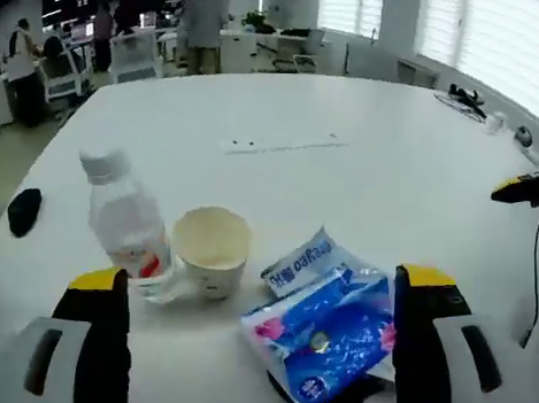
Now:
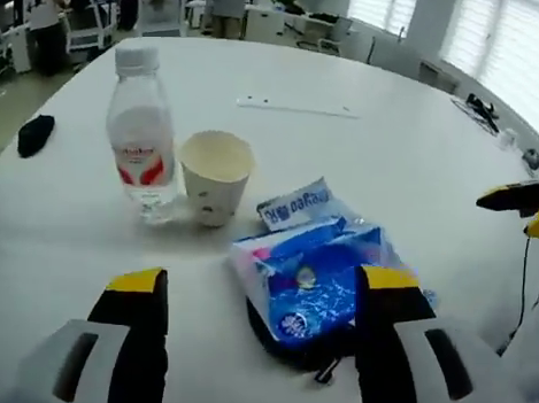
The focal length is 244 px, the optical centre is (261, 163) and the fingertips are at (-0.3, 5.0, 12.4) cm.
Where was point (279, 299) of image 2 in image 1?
[297, 366]
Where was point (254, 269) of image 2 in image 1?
[269, 348]
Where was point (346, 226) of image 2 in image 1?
[352, 277]
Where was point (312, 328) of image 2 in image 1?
[330, 387]
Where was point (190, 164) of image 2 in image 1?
[186, 256]
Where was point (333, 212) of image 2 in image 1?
[338, 264]
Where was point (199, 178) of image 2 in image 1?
[198, 268]
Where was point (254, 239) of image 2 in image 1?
[263, 309]
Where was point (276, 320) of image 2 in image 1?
[297, 386]
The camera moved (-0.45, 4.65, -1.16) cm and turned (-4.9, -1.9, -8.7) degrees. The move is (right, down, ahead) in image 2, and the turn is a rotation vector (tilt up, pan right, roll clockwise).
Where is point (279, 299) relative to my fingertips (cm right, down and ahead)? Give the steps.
In image 1: (297, 366)
Lens distortion: too large to triangulate
Depth by eye ≈ 15.9 cm
Right of the camera ≈ 1.4 cm
Down from the camera ≈ 10.0 cm
Offset = (right, down, depth) − fingertips = (1.4, 10.0, 15.9) − (-0.3, 5.0, 12.4) = (1.7, 5.0, 3.5) cm
Would closing now pinch that exact spot? no
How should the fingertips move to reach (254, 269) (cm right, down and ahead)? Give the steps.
In image 1: (269, 348)
Lens distortion: too large to triangulate
Depth by eye ≈ 16.0 cm
Right of the camera ≈ -0.5 cm
Down from the camera ≈ 7.4 cm
Offset = (right, down, depth) − fingertips = (-0.5, 7.4, 16.0) − (-0.3, 5.0, 12.4) = (-0.2, 2.4, 3.6) cm
Would closing now pinch that exact spot? no
